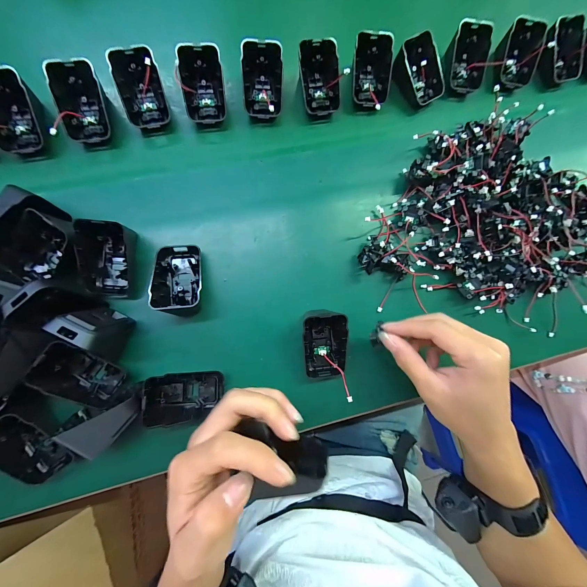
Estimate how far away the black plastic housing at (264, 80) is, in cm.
30.3
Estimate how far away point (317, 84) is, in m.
0.291
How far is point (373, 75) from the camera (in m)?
0.301
